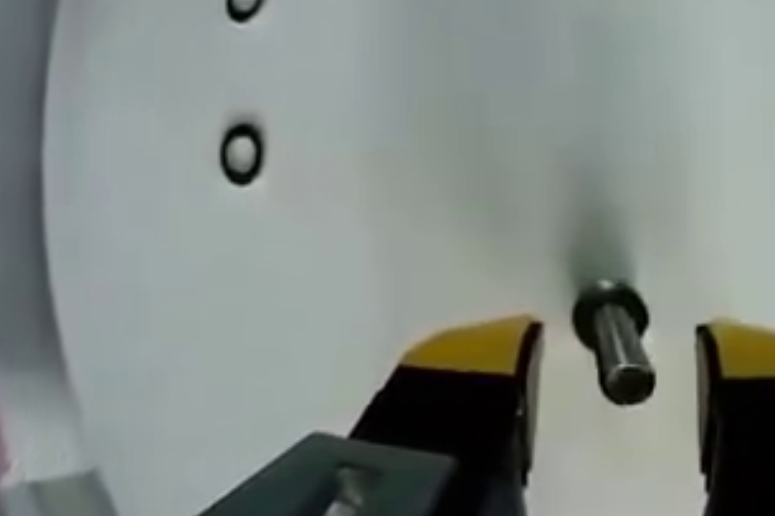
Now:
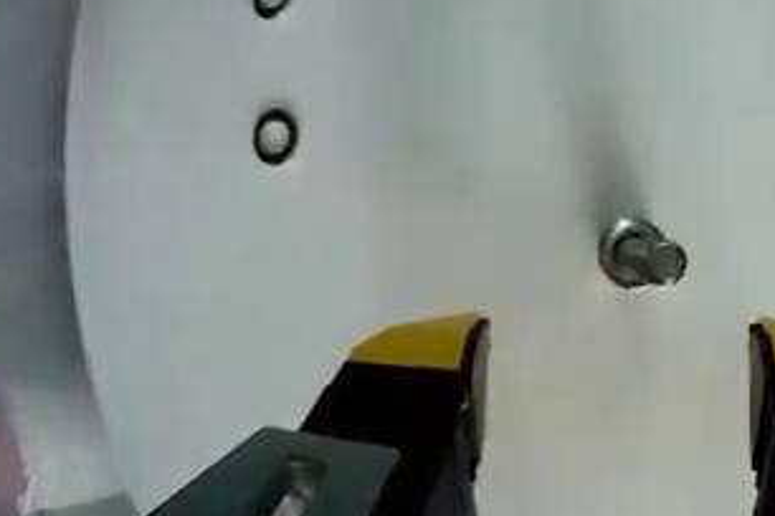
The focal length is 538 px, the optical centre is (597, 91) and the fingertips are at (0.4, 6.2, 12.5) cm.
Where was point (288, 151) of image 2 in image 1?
[254, 170]
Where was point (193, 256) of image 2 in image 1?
[163, 270]
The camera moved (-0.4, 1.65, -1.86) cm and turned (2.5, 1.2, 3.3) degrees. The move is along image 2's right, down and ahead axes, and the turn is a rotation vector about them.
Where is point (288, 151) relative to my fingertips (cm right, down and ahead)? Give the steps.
Same point in image 1: (254, 170)
Lens distortion: too large to triangulate
Depth by eye: about 15.3 cm
Right of the camera: about -10.0 cm
Down from the camera: about 1.9 cm
From the fingertips = (right, down, depth) - fingertips = (-10.0, 1.9, 15.3) - (0.4, 6.2, 12.5) = (-10.4, -4.3, 2.8) cm
Between the fingers? no
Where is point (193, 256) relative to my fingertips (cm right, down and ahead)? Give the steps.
Same point in image 1: (163, 270)
Lens distortion: too large to triangulate
Depth by eye: about 14.0 cm
Right of the camera: about -13.9 cm
Down from the camera: about 5.7 cm
From the fingertips = (right, down, depth) - fingertips = (-13.9, 5.7, 14.0) - (0.4, 6.2, 12.5) = (-14.3, -0.5, 1.5) cm
Between the fingers? no
